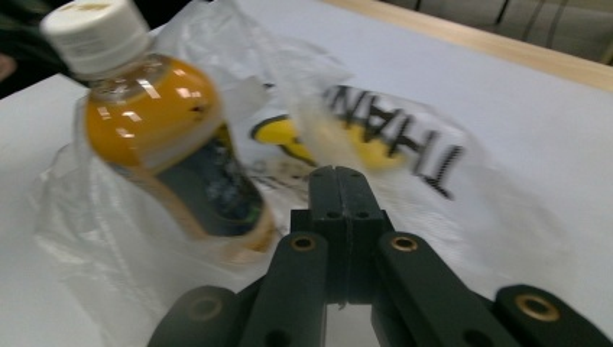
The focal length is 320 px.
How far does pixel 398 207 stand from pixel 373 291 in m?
0.153

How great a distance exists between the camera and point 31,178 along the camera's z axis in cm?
30.0

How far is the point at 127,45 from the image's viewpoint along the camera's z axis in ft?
0.345

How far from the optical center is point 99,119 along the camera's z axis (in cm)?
11.3

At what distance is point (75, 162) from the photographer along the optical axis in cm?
29.3

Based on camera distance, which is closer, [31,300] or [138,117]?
[138,117]

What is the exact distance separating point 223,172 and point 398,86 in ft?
0.747

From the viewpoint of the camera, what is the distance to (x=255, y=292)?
0.063 metres

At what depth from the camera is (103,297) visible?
0.680 ft

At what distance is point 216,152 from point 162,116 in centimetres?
3.2

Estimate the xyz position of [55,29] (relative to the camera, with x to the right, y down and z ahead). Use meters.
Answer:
(-0.077, -0.044, 0.096)

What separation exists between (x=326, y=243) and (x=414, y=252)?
1.9 cm

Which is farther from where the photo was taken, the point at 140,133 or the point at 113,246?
the point at 113,246

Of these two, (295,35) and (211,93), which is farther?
(295,35)

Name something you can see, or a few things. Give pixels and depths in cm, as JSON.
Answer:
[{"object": "tilted-looking bottle", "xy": [159, 122], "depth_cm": 11.5}]

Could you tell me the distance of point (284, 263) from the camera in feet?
0.211

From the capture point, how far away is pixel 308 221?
86 mm

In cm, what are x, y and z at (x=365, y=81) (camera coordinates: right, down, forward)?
(6.2, -9.6, 32.8)
